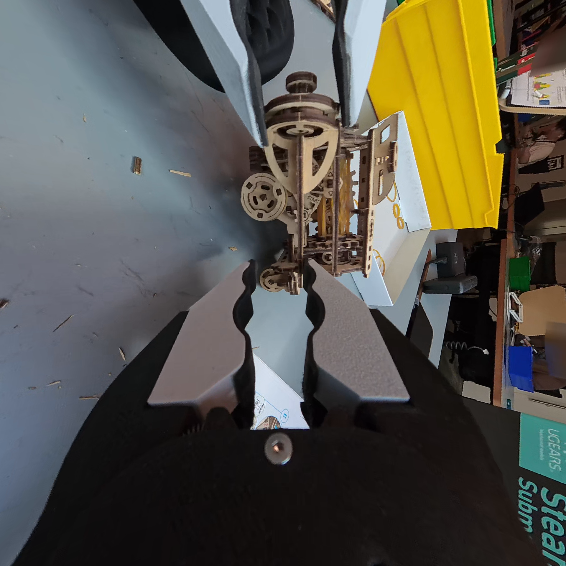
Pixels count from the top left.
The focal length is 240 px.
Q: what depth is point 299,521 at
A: 4.1cm
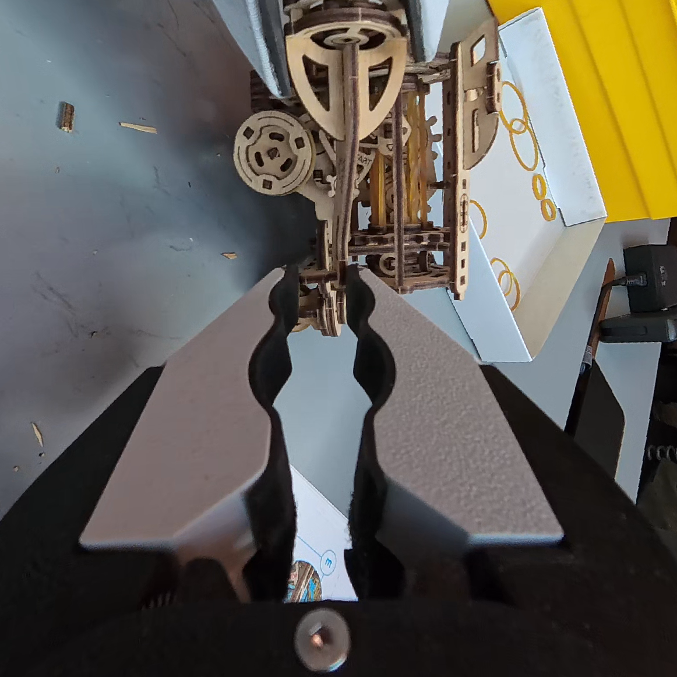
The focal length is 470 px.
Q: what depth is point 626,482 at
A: 47.5cm
